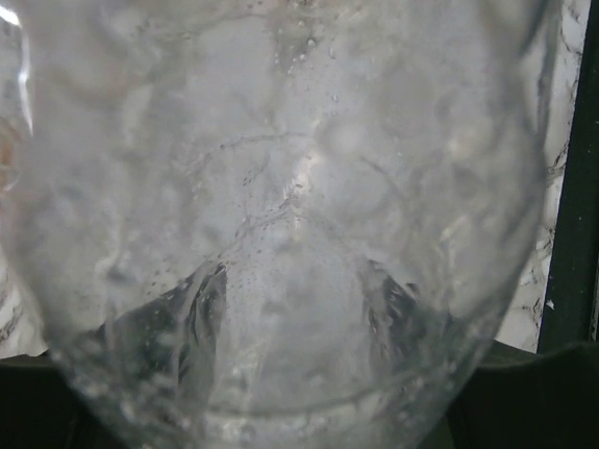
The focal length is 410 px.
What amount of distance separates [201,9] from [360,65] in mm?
119

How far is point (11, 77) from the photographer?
0.274 m

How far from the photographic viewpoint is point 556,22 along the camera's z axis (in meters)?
0.289

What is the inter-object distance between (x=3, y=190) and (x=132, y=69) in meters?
0.117

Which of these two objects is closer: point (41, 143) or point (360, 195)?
point (360, 195)

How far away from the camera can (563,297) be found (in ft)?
0.791

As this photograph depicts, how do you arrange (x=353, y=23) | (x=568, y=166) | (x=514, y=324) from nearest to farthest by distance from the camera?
1. (x=514, y=324)
2. (x=568, y=166)
3. (x=353, y=23)

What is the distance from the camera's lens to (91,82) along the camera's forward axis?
0.902ft

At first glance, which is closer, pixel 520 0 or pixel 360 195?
pixel 360 195

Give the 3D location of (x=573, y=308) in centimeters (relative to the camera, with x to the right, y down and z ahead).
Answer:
(16.5, 5.1, 23.9)

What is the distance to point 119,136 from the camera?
0.885ft

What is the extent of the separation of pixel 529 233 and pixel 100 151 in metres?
0.280

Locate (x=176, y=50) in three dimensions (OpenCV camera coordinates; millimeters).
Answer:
(-85, -120, 281)

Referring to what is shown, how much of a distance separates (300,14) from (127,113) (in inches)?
5.41

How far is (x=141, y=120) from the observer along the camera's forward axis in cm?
27.1

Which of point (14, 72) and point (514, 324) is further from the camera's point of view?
point (14, 72)

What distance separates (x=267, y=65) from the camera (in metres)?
0.276

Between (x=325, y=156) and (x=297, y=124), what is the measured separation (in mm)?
30

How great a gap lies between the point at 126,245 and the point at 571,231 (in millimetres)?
279

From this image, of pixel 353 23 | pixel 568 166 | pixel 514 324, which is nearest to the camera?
pixel 514 324

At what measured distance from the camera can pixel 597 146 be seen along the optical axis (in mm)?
265

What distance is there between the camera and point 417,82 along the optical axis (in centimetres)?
27.4

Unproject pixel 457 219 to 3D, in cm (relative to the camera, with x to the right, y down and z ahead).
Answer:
(9.7, -0.3, 24.7)
